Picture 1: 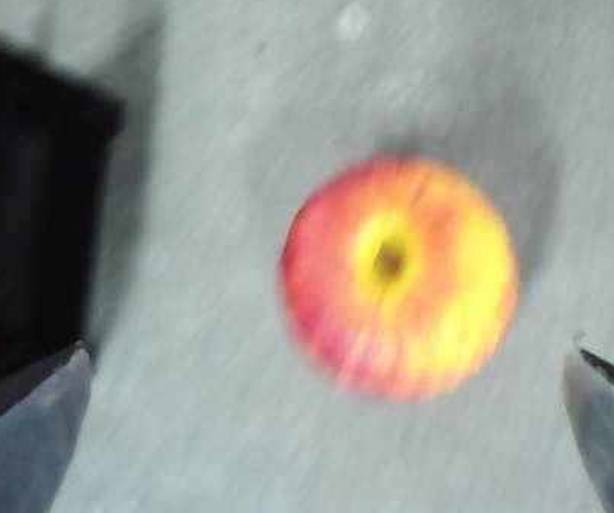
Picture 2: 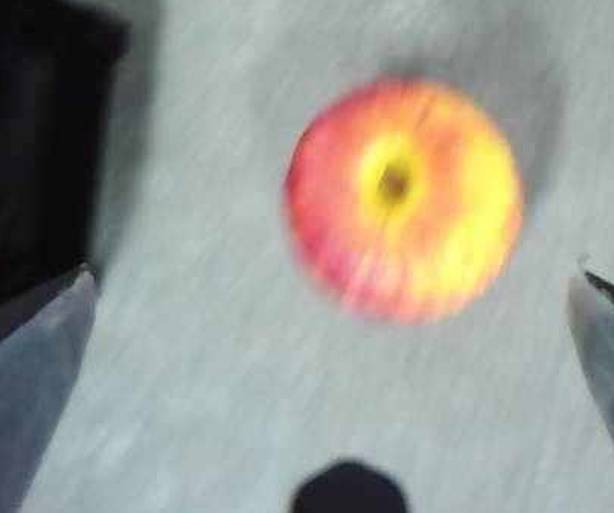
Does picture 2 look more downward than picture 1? yes
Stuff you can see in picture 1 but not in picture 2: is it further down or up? up
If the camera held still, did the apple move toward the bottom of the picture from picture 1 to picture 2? no
